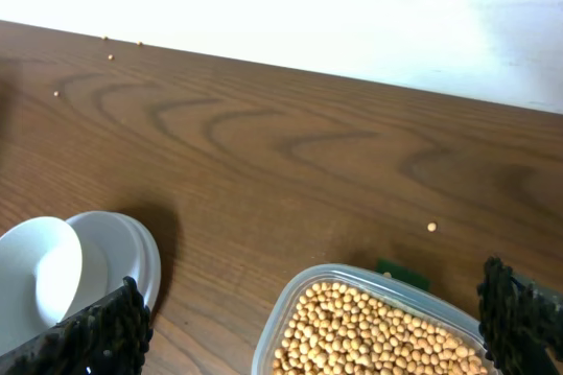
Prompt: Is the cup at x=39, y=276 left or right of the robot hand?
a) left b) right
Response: a

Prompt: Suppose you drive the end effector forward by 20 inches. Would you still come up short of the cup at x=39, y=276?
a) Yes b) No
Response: b

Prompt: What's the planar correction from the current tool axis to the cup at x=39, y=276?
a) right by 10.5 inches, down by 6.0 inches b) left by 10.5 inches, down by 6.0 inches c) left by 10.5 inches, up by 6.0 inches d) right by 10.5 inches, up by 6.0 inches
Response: b

